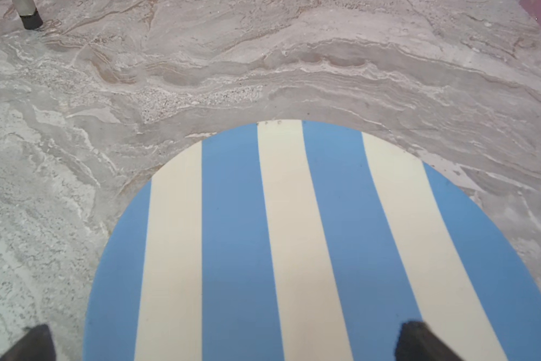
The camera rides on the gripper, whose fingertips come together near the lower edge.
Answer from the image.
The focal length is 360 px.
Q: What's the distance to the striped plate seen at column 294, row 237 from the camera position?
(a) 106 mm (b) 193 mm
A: (b)
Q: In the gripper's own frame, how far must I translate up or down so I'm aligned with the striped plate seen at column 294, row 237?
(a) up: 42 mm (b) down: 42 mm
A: (b)
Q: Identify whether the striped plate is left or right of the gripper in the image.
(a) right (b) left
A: (a)
